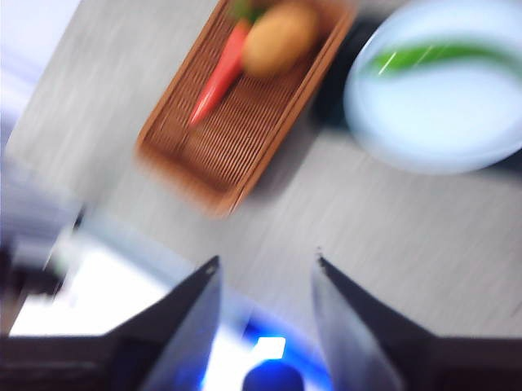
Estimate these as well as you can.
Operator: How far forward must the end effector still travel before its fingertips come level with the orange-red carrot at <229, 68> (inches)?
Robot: 15.4
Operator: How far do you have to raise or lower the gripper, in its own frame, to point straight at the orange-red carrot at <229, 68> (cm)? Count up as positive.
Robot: 5.2
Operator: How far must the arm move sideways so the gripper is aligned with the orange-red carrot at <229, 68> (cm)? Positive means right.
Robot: -4.8
